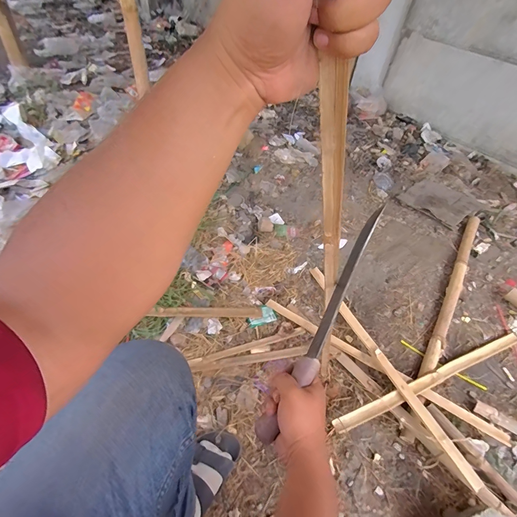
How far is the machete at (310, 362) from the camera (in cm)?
48.0
